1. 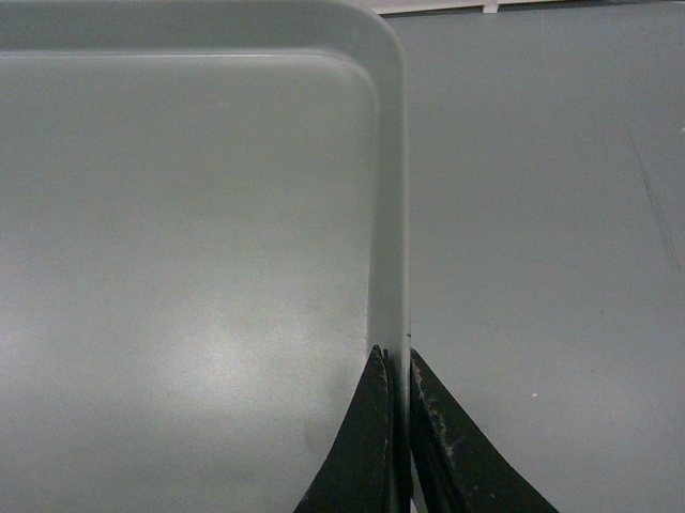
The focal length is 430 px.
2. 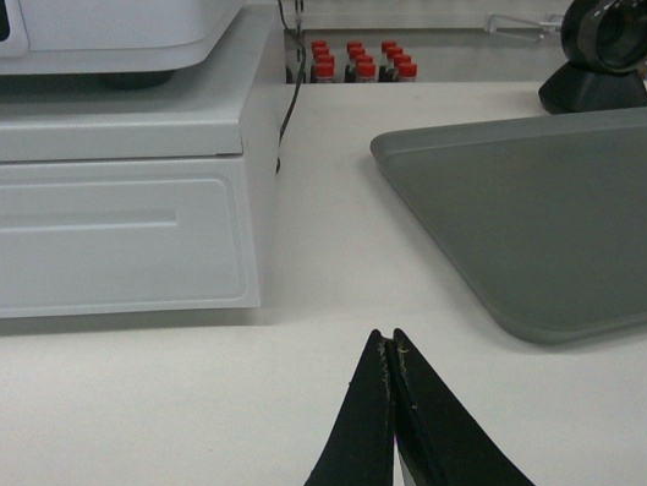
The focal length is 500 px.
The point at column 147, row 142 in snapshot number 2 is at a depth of 0.19 m.
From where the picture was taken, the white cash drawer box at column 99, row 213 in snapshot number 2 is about 0.21 m away.
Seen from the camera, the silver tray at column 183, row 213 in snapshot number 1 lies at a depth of 0.13 m.
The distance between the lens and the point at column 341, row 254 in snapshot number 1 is 0.12 m.
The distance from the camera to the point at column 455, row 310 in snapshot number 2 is 0.26 m.
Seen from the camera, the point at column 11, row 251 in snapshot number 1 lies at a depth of 0.12 m.
